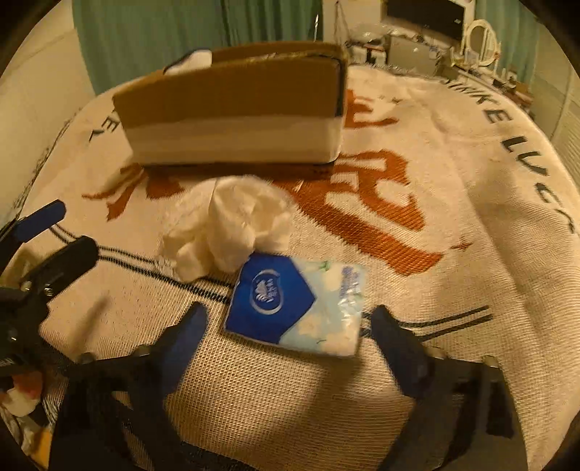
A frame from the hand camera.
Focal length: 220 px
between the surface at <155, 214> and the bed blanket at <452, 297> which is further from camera The surface at <155, 214> is farther.
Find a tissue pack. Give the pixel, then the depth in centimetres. <295, 308>, 11 cm
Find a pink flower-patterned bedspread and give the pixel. This photo doesn't show any pink flower-patterned bedspread.
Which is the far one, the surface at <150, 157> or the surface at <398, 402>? Farther: the surface at <150, 157>
